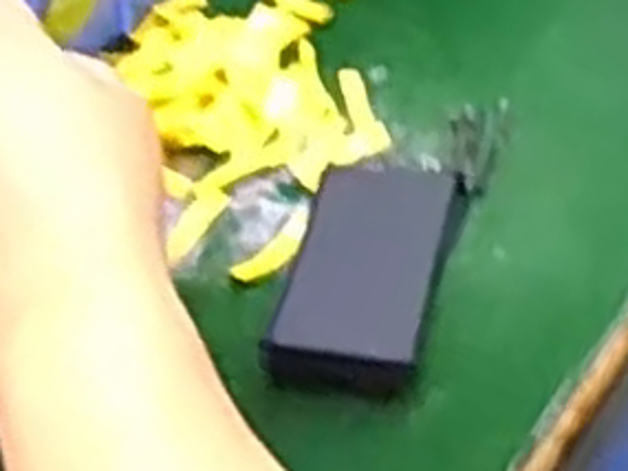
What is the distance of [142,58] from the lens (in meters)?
0.566

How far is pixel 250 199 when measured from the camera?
51.1 centimetres

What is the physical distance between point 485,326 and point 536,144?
0.300 feet

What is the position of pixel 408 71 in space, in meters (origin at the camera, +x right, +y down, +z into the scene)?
(0.036, -0.063, 0.561)

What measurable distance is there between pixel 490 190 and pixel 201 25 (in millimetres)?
146

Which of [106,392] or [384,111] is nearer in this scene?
[106,392]

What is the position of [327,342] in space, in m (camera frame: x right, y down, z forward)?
(0.004, 0.031, 0.430)

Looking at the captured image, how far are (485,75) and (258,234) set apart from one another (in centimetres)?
11.7

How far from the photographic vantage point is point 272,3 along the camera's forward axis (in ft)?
1.939

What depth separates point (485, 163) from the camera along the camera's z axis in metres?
0.524

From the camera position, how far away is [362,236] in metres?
0.460

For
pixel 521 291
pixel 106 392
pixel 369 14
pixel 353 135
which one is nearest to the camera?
pixel 106 392

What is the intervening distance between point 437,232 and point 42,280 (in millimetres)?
144

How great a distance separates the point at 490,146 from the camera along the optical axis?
1.734 feet

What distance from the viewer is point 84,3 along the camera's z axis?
553 mm

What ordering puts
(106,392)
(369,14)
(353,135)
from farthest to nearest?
1. (369,14)
2. (353,135)
3. (106,392)

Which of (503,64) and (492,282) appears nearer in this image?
(492,282)

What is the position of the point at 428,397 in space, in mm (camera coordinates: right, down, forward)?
(35, 49, 441)

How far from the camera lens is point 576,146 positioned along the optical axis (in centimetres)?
52.2

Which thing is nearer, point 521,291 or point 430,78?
point 521,291

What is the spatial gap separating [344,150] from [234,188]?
44 mm

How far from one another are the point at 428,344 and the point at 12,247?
0.479ft

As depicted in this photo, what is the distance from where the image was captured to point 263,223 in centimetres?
50.4
